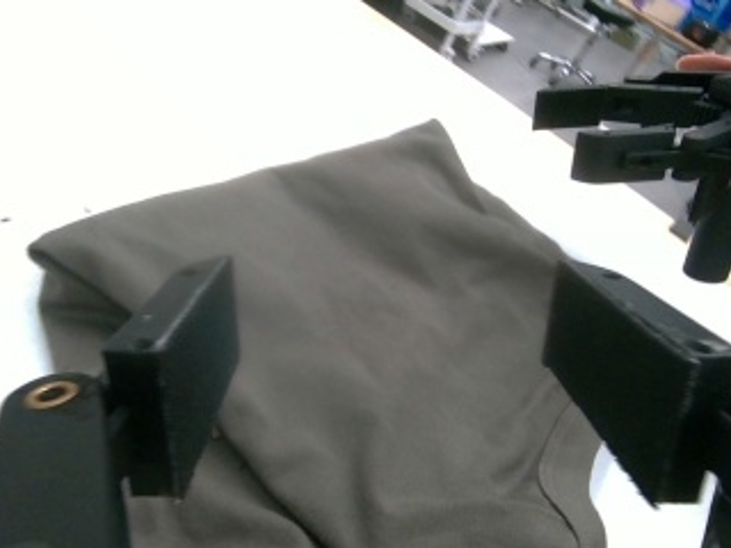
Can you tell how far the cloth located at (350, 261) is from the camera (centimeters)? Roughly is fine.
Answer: 25 centimeters.
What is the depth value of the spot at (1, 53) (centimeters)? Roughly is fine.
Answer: 28 centimeters.
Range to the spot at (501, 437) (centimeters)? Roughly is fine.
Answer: 22 centimeters.
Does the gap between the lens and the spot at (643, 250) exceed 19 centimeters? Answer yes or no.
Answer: Yes.
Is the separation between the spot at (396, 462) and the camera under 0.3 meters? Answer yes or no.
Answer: Yes.
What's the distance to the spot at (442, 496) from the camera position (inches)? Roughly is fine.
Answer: 7 inches.
